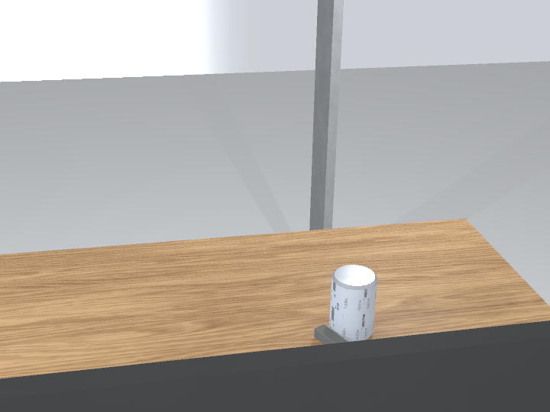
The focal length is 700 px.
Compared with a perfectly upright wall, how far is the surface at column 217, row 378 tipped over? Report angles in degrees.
About 1 degree
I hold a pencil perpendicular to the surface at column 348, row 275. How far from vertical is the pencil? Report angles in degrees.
About 0 degrees
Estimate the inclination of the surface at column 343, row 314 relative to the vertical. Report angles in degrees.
About 0 degrees
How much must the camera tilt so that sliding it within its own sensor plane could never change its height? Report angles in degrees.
About 64 degrees
